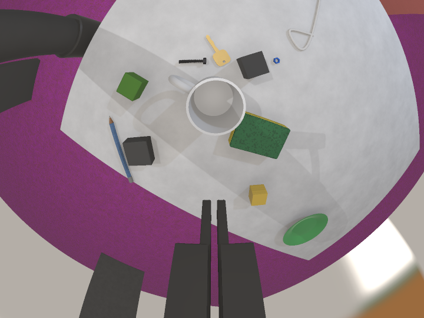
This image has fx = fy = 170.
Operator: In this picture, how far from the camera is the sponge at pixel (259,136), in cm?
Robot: approx. 27.3 centimeters
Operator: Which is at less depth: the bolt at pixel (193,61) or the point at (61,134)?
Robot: the bolt at pixel (193,61)
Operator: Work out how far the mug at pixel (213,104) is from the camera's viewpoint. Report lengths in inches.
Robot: approx. 10.5 inches
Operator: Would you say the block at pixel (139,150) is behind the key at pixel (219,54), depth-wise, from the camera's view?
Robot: yep
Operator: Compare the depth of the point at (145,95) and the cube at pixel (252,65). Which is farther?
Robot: the point at (145,95)
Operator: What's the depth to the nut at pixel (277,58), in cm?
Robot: approx. 23.0 centimeters
